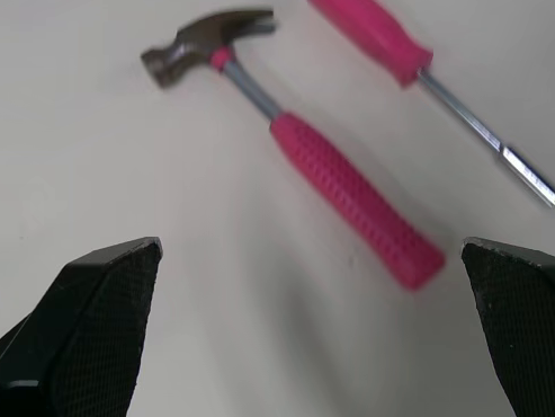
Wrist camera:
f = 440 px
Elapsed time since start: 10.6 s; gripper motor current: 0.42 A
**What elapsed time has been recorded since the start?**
10.6 seconds.

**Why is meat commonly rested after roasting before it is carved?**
Resting allows the juices to settle within the meat, so that less liquid is lost during carving.

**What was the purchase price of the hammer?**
The photo cannot reveal that.

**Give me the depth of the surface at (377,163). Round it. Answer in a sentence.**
It's about 21 cm away.

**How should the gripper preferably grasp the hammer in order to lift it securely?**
It should close its fingers across the narrow width of the handle, near the head, where the weight is better balanced.

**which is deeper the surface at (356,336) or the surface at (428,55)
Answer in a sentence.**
That would be the surface at (428,55).

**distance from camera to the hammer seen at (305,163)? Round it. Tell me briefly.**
About 20 cm from the camera.

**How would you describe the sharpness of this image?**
The image is somewhat soft and blurred, particularly around the hammer.

